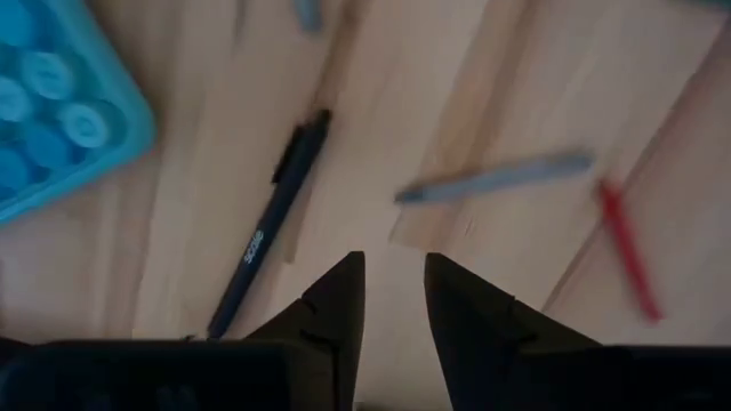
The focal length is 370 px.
Prompt: For a vector drawn from the black pen @ (x=311, y=133) to the blue calculator in image coordinates, does its horizontal component point right or left?
Response: left

Prompt: In a horizontally flipped copy of this photo, which side of the grey pen @ (x=560, y=166) would the blue calculator be on: right or left?
Response: right

Prompt: Is the pixel column number of the grey pen @ (x=560, y=166) higher than that of the image's centre column?
Response: yes

